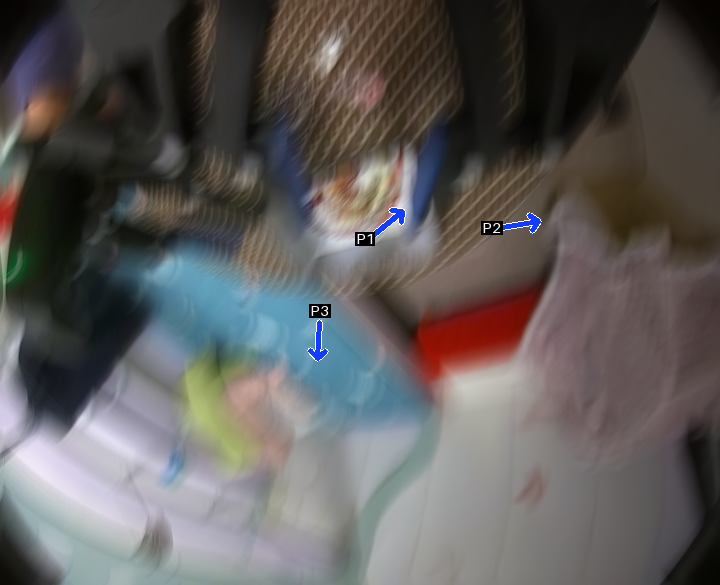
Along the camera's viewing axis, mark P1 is 0.27 m out.
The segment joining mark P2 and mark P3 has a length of 1.06 m.
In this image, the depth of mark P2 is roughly 0.90 m.
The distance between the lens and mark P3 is 1.10 m.
